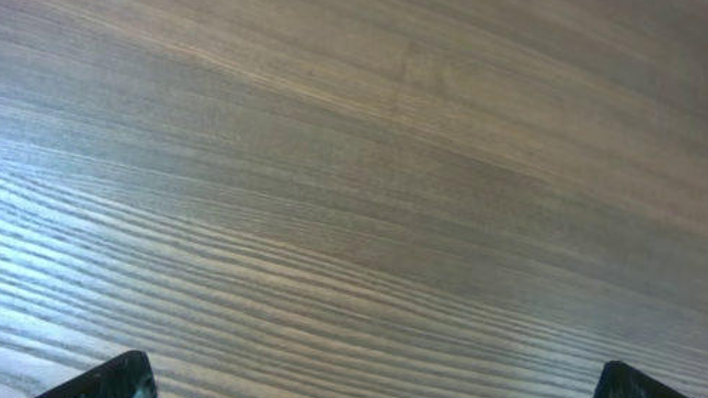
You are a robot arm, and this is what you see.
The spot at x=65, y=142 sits 31.1 centimeters from the camera.
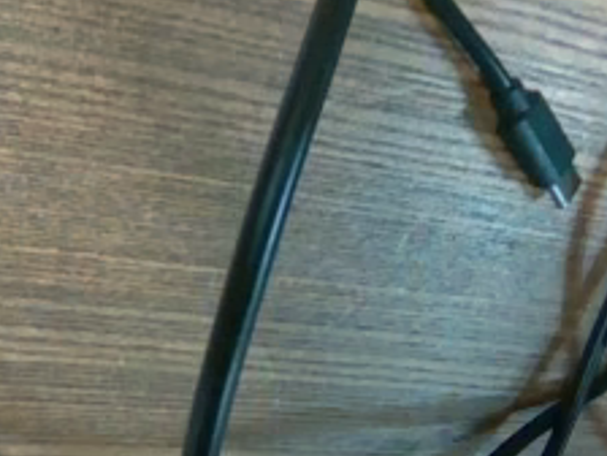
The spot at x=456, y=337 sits 17.6 centimeters from the camera.
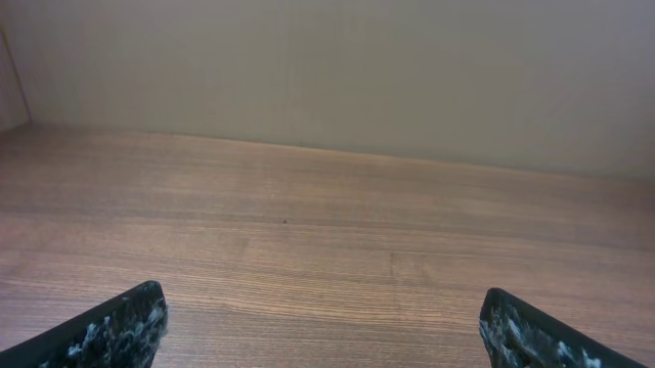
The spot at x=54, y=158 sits 49.6 centimeters from the camera.
